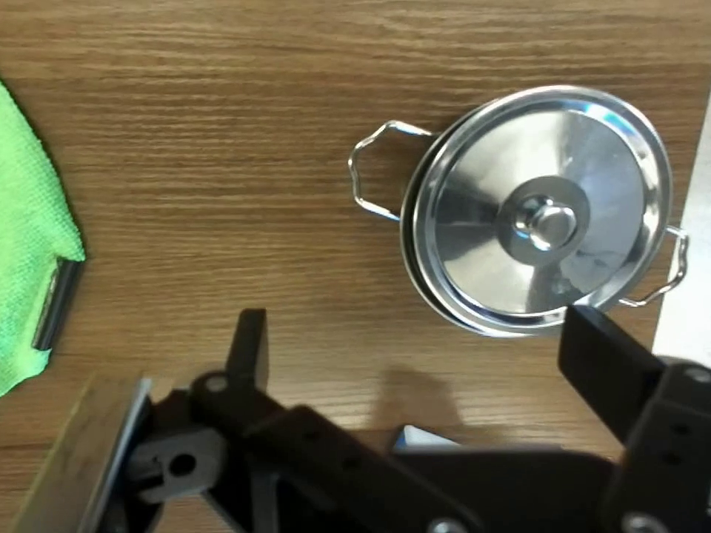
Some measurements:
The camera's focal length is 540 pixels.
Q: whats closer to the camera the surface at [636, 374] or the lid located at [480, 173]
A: The surface at [636, 374]
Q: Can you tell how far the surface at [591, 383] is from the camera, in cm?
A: 14.9 cm
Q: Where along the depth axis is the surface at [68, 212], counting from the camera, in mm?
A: 235 mm
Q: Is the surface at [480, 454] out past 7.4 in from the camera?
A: No
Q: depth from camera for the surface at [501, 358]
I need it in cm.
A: 27.8 cm
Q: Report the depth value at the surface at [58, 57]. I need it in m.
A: 0.214 m
